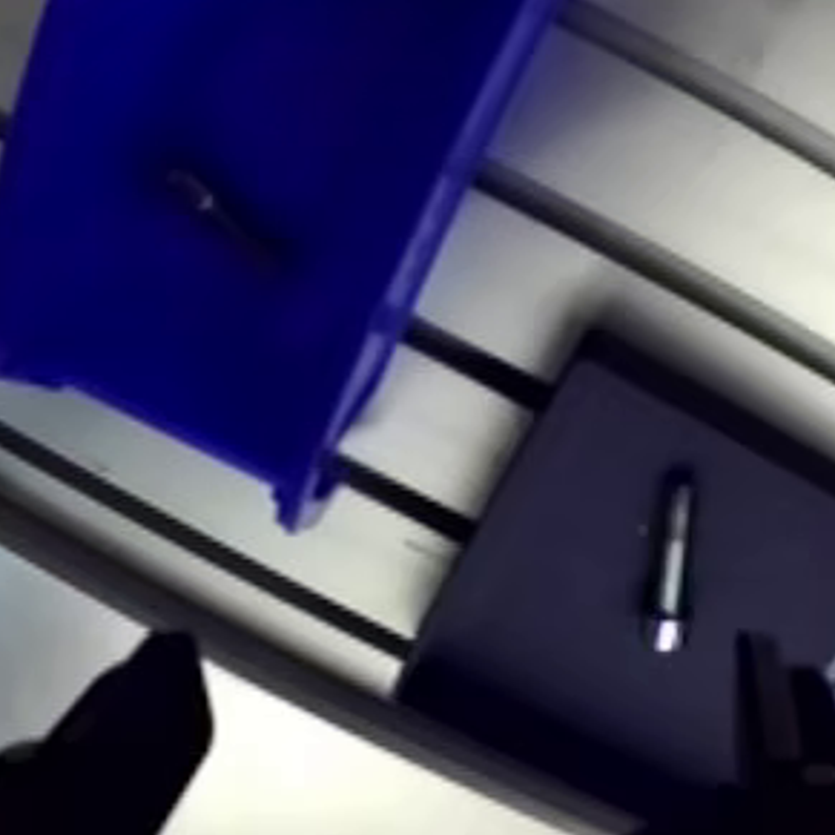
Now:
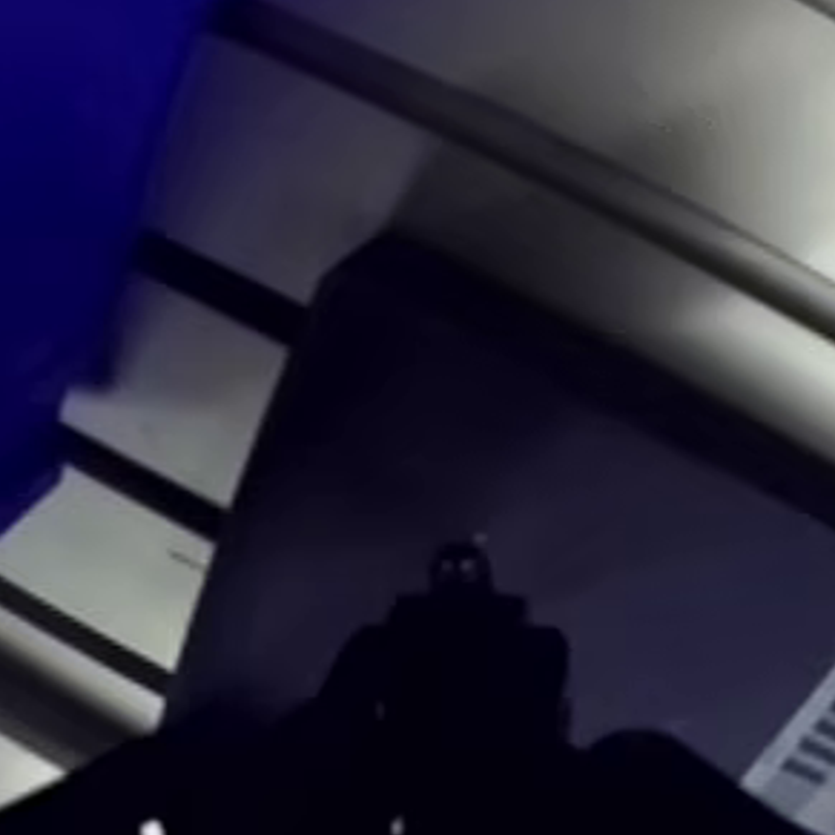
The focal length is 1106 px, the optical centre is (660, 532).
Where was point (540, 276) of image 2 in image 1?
[690, 361]
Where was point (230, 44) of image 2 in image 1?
[486, 197]
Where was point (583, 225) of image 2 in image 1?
[720, 330]
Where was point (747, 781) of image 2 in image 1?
hidden
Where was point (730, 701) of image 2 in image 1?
[800, 640]
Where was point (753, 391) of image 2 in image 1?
[822, 436]
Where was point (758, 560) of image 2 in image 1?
[823, 544]
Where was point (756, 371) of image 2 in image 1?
[824, 423]
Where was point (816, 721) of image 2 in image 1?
out of view
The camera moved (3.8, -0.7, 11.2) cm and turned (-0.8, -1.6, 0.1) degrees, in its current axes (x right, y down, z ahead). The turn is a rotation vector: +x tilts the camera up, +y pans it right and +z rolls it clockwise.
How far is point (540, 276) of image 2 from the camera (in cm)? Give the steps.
In image 1: (690, 361)
Lens distortion: small
With the camera's turn undone = (690, 361) rotated by (0.8, 1.6, -0.1) degrees = (721, 345)
Shift in x = 721 - 540 = 181 px
Pixels from centre = 721 - 660 = 61 px
Depth = (focal length * move right - pixels from centre * move ahead) / shift = (1106 * 3.8 - 61 * 11.2) / 181 = (4202.8 - 683.2) / 181 = 3519.6 / 181 = 19.4 cm
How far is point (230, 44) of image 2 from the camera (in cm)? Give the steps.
In image 1: (486, 197)
Lens distortion: too large to triangulate
Depth by eye ~ 17.4 cm
